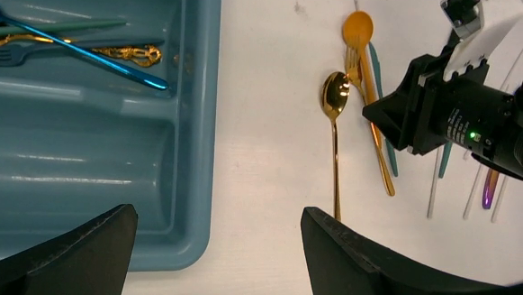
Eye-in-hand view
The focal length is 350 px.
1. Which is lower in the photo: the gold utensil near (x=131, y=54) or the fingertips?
the fingertips
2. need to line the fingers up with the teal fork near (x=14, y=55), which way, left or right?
left
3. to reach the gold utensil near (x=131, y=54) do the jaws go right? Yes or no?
no
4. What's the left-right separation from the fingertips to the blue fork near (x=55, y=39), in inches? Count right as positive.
-6.3
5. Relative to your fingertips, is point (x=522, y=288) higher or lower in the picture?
lower
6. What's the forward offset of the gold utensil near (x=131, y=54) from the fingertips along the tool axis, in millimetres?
233
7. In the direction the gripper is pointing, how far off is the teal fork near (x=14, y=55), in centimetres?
20.0
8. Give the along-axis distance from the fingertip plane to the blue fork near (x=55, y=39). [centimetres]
21.8
